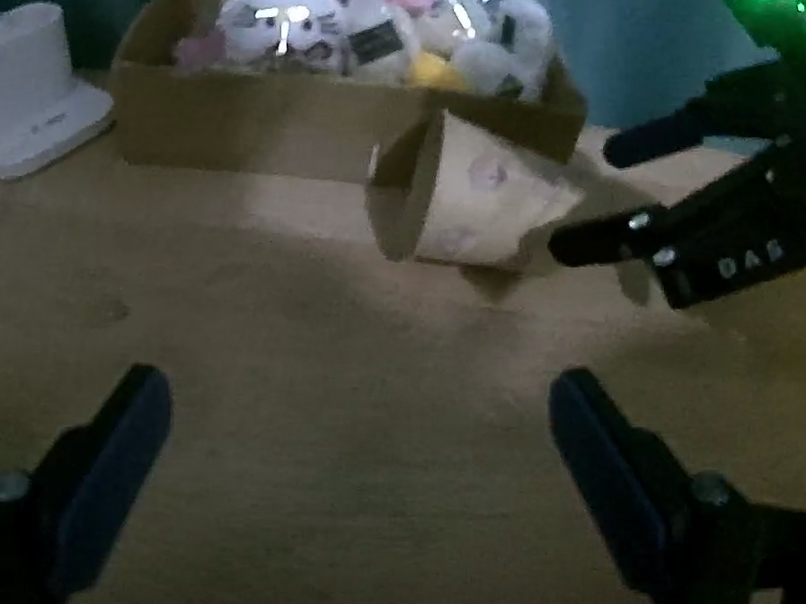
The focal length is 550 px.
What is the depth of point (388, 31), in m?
0.262
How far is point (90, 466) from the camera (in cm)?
7.5
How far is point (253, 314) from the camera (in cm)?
23.5
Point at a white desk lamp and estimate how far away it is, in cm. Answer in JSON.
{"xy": [22, 105], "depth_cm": 29.8}
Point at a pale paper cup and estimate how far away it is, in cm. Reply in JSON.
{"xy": [481, 198], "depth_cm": 22.6}
